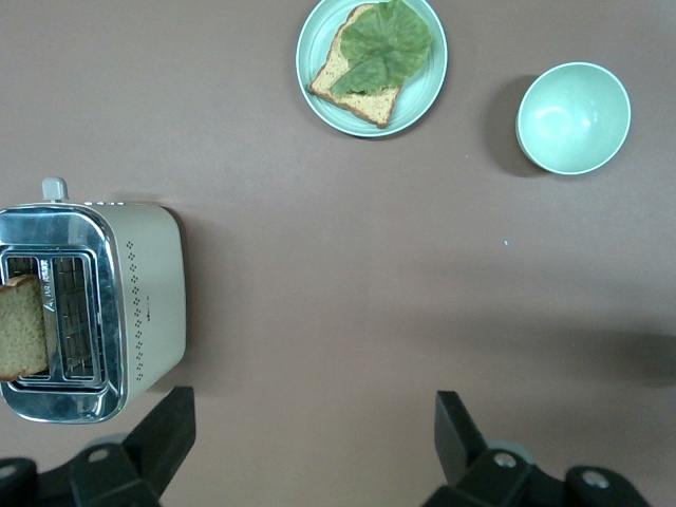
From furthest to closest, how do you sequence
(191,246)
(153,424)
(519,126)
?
(191,246) > (519,126) > (153,424)

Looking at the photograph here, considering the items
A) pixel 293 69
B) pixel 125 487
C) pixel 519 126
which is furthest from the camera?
pixel 293 69

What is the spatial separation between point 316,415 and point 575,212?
1.574 ft

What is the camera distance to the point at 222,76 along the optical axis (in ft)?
1.876

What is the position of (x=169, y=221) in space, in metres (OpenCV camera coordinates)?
(-0.241, -0.052, 0.573)

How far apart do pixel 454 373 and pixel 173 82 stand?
23.04 inches

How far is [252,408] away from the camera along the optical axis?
63.5cm

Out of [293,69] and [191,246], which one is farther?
[191,246]

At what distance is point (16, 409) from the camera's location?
1.527 ft

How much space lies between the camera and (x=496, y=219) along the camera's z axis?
57.4 centimetres

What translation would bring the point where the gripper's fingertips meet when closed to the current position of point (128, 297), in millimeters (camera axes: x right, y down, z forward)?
(-229, -18, 293)

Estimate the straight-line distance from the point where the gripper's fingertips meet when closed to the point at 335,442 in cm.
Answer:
52.0

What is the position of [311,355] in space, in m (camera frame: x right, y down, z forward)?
(-0.046, 0.147, 0.618)

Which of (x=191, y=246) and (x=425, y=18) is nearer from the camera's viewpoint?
(x=425, y=18)

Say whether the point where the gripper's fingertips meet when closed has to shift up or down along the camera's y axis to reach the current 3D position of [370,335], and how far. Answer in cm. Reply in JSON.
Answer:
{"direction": "down", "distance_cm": 5.2}

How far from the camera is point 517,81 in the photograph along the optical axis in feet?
1.800

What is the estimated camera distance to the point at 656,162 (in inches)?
21.68

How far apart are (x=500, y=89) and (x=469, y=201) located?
0.155 meters

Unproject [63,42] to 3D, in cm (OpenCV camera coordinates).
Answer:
(-39.6, -30.7, 57.9)

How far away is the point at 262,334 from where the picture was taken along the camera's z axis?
2.029 feet

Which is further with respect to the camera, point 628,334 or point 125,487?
point 628,334

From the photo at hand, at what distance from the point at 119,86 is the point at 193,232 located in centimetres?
23.3

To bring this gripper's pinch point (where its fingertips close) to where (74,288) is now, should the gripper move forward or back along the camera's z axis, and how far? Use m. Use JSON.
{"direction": "forward", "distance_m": 0.284}

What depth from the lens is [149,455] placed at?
116 mm

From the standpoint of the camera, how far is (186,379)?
63.6cm

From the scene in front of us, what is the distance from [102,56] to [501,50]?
556 millimetres

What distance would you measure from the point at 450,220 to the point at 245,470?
50.4cm
